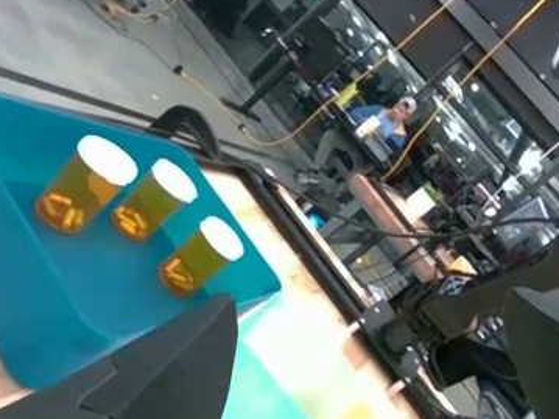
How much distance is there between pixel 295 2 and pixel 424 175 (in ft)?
5.529

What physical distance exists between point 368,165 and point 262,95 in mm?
1006

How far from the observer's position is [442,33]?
375.3cm

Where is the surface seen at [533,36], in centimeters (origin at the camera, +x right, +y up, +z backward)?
(191.8, 130.7, -367.6)

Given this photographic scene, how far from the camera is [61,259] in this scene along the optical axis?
1.267 ft

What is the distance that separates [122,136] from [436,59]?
3.720m

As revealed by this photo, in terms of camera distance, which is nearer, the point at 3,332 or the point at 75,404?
the point at 75,404

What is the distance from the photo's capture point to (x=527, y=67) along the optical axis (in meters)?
3.685

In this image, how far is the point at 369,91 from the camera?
12.167 feet

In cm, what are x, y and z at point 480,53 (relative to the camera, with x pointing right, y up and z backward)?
(152.0, 117.6, -371.4)

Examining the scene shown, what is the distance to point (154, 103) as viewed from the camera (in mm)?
2996

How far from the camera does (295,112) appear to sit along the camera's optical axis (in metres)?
3.882

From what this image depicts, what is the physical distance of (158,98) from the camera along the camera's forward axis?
3058 mm

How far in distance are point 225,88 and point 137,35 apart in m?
0.730

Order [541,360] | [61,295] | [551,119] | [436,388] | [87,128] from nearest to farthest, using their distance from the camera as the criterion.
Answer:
[541,360], [61,295], [87,128], [436,388], [551,119]

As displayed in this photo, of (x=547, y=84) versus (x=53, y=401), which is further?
(x=547, y=84)

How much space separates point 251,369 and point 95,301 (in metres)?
0.162

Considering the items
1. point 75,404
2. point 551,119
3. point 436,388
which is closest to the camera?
point 75,404

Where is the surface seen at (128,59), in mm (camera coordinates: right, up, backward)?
(-900, 898, -3146)

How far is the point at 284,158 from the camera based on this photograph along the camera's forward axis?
3.840 meters

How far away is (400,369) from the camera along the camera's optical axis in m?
0.729

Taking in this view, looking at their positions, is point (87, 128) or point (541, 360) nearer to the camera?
point (541, 360)
